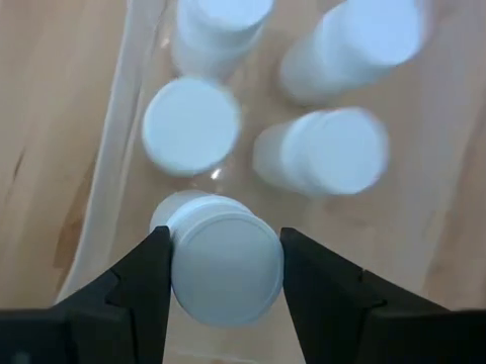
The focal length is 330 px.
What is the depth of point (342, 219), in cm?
22.0
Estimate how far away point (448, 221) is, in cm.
23.1
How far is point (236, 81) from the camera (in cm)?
20.6
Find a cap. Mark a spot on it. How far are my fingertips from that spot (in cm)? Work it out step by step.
Where the fingertips would meet: at (226, 242), depth ≈ 11.0 cm
Cap: at (191, 116), depth ≈ 12.7 cm
Forward = object depth − fingertip depth = 12.7 − 11.0 = 1.7 cm
Right of the fingertips ≈ -1.2 cm
Down from the fingertips ≈ -4.6 cm
Straight-line distance = √(forward² + right² + down²) = √(1.7² + (-1.2)² + (-4.6)²) = 5.0 cm
